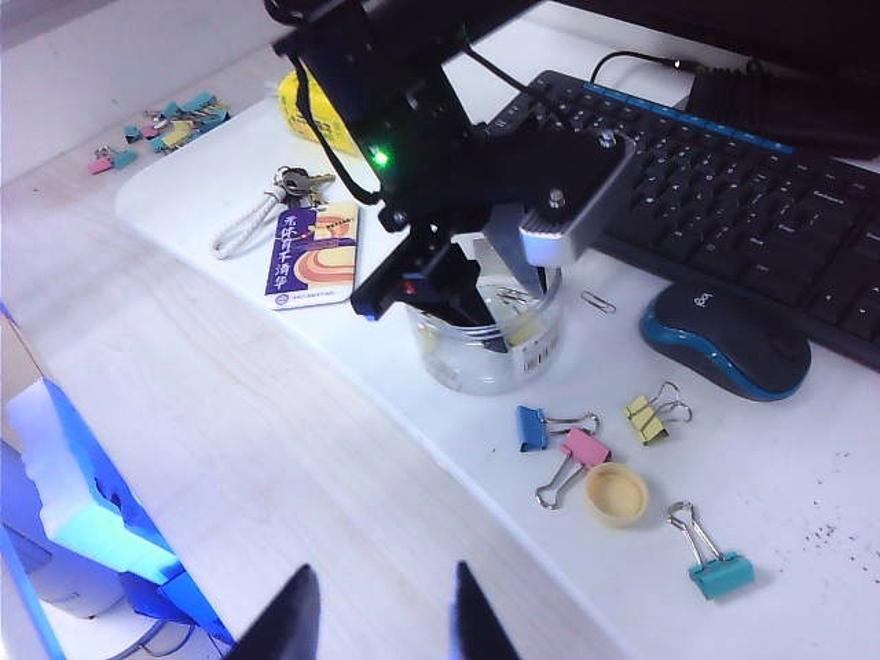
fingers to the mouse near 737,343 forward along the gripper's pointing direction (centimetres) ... 24.3
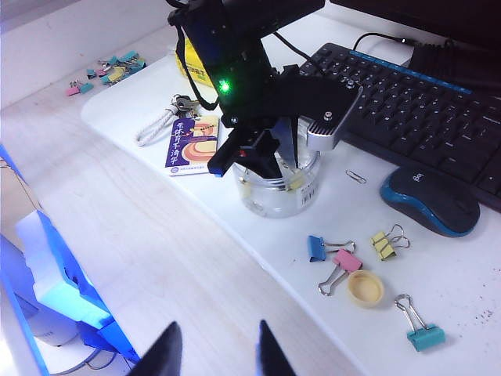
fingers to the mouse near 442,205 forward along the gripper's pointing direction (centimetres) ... 23.3
